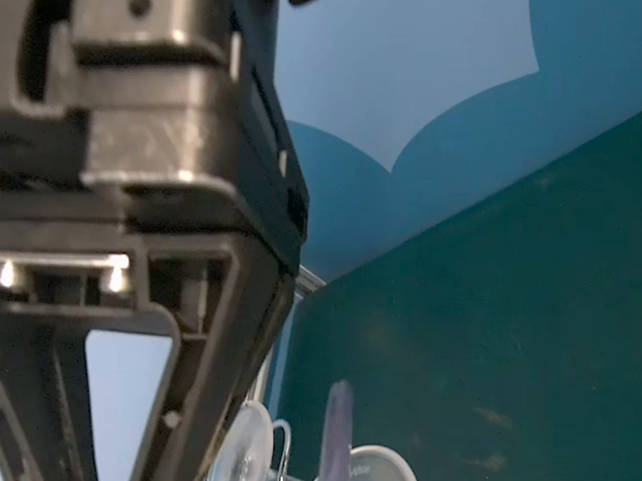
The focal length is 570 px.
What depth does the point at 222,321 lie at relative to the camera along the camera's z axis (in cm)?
9.4

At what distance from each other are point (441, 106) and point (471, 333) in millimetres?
262

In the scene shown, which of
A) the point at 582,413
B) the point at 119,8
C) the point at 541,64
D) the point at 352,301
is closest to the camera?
the point at 119,8

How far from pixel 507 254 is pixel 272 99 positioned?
62.9 cm

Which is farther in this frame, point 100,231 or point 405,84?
point 405,84

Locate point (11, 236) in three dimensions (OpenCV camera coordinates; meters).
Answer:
(-0.052, 0.000, 0.091)

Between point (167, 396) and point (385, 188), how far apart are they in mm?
767

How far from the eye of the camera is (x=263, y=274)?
0.327ft

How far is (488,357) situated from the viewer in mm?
628

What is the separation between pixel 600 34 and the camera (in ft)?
2.173

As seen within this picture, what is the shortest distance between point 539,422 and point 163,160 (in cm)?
54.4

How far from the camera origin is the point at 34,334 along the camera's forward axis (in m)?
0.103

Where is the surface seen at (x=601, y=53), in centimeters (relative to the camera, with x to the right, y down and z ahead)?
(29.3, -17.6, 67.7)

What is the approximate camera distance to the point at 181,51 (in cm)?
8.3

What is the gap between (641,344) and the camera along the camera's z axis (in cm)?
51.9

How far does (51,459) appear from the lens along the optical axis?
0.330 feet

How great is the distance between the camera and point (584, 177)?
67.3cm

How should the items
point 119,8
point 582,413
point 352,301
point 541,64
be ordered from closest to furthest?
point 119,8 → point 582,413 → point 541,64 → point 352,301

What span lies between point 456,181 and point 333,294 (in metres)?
0.242

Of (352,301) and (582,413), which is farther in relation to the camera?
(352,301)

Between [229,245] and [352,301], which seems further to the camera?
[352,301]

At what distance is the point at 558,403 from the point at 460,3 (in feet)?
1.291

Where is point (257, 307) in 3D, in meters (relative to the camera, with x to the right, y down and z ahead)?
(-0.012, 0.012, 0.100)
